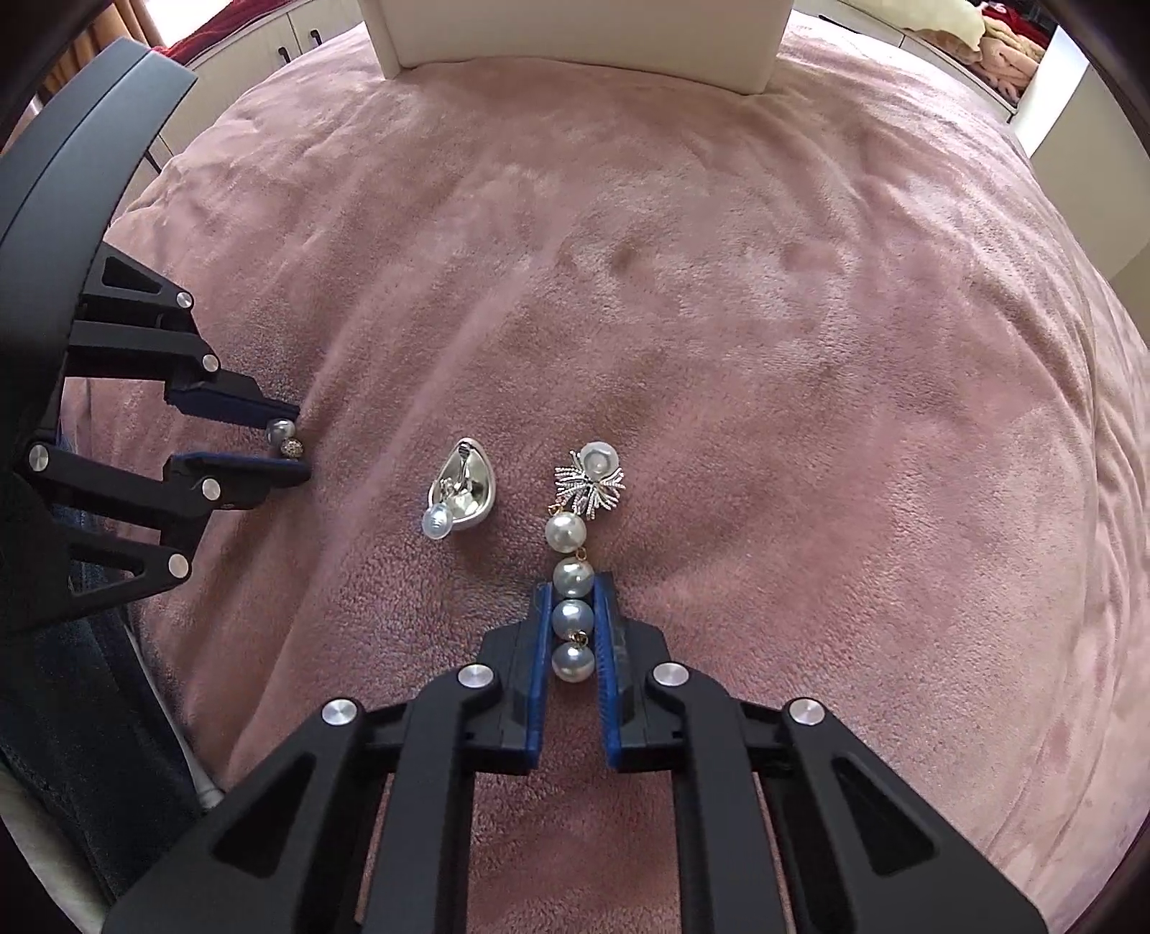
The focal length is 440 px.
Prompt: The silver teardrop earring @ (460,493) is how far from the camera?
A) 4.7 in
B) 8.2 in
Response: A

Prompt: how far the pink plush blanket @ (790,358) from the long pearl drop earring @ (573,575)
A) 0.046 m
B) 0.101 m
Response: B

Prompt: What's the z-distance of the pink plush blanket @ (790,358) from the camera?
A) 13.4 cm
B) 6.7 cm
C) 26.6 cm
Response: A

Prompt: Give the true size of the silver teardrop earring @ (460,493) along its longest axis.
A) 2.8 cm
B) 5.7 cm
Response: A

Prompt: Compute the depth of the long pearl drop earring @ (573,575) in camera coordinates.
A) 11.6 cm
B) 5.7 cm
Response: A

